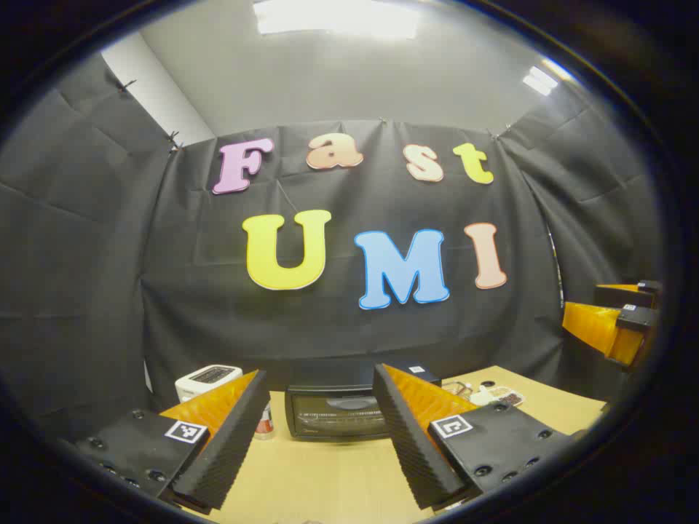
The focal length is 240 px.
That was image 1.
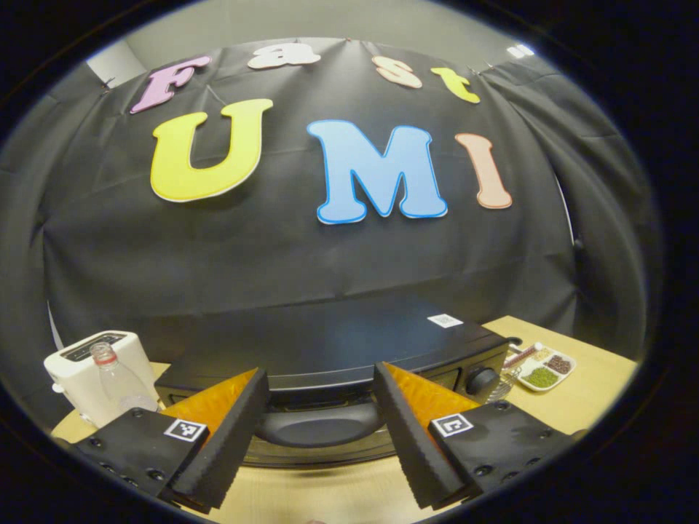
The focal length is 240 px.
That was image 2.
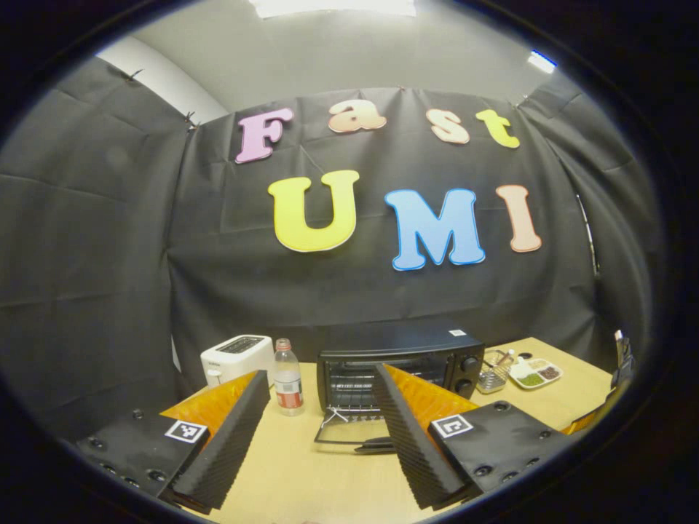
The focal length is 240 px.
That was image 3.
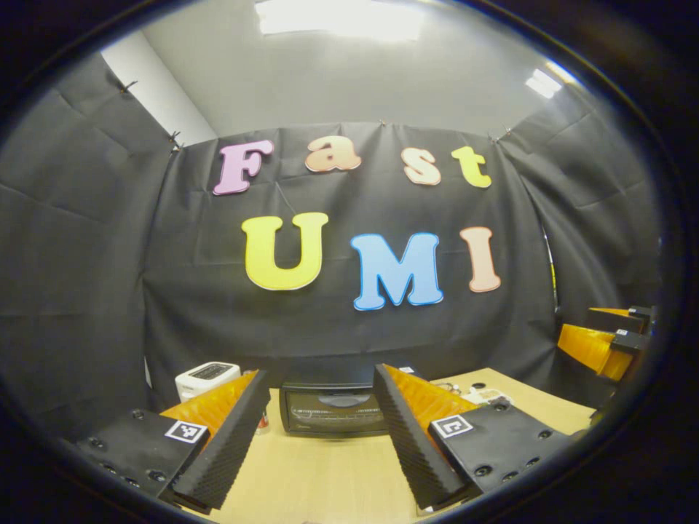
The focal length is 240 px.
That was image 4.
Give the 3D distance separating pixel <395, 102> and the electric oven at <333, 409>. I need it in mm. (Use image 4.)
2825 millimeters
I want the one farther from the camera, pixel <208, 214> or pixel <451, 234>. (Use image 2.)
Pixel <451, 234>
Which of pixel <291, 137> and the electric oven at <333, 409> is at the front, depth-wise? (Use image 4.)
The electric oven at <333, 409>
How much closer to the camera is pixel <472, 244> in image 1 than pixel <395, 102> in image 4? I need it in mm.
987 millimeters
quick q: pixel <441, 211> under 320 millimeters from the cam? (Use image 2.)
Nope
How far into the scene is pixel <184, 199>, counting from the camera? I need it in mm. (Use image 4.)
930 millimeters
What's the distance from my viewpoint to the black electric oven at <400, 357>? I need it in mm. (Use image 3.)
418 millimeters
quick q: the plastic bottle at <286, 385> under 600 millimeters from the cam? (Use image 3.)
Yep
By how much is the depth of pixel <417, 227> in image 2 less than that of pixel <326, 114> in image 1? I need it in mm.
1597 millimeters
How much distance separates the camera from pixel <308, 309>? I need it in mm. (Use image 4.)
859 millimeters
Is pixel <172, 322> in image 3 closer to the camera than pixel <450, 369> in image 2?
Nope
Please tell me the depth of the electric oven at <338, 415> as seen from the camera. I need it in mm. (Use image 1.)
436 millimeters
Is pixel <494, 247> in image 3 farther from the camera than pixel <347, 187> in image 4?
Nope
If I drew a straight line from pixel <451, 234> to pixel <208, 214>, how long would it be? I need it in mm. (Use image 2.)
609 millimeters
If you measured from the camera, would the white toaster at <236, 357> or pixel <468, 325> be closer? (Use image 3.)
The white toaster at <236, 357>
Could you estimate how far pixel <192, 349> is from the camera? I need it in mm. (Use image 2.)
207 millimeters
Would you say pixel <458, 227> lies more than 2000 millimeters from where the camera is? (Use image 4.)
Nope
